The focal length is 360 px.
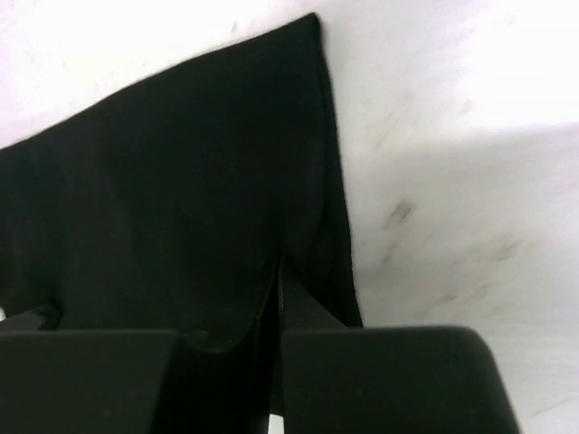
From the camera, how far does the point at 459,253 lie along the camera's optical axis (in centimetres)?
11.3

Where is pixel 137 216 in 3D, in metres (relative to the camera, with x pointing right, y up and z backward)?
(-0.085, 0.002, -0.195)

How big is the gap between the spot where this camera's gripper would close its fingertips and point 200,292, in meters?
0.05

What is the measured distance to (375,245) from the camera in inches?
5.04

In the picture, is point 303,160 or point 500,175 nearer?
point 500,175

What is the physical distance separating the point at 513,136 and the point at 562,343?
62mm

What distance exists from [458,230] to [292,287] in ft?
0.18

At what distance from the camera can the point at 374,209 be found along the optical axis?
125 millimetres

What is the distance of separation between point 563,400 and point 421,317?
0.149ft

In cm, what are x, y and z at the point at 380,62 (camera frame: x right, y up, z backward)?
(2.8, 5.0, -11.3)

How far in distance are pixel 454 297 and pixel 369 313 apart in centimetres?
3.2

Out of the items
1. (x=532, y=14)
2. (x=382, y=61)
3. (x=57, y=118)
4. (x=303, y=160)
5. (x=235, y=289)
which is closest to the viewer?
(x=532, y=14)

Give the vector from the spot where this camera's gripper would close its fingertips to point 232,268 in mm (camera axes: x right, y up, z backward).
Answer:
(-21, -2, -13)

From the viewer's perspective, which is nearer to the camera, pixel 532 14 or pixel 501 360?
pixel 532 14

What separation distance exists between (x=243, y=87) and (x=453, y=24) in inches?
3.04

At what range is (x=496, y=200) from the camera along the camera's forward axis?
0.339 feet

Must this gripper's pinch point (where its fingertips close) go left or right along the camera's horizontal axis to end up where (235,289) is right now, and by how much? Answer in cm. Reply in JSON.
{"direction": "left", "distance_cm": 2.1}

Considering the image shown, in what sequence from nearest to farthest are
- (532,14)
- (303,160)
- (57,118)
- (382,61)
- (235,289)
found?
(532,14), (382,61), (303,160), (235,289), (57,118)

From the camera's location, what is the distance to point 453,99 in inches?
4.08

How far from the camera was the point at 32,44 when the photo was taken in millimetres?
230

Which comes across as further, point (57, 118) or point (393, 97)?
point (57, 118)

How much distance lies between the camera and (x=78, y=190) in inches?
8.87

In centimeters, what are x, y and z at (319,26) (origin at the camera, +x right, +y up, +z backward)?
(1.0, 6.6, -12.1)

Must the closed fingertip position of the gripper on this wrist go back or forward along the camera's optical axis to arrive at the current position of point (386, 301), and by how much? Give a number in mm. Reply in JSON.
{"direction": "back", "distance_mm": 18}

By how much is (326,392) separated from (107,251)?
22.3 cm

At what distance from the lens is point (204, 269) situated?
0.17m

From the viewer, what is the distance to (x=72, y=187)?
0.23 m
